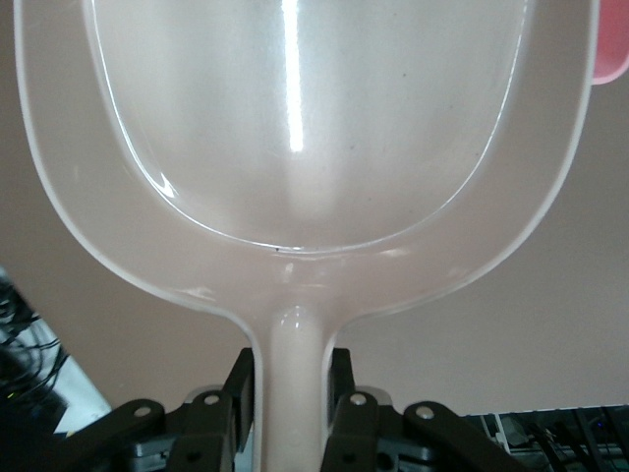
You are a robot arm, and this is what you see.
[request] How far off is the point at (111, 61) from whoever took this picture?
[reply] 16 cm
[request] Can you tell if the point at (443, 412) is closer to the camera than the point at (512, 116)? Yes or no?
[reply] yes
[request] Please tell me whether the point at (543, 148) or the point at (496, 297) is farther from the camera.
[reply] the point at (496, 297)
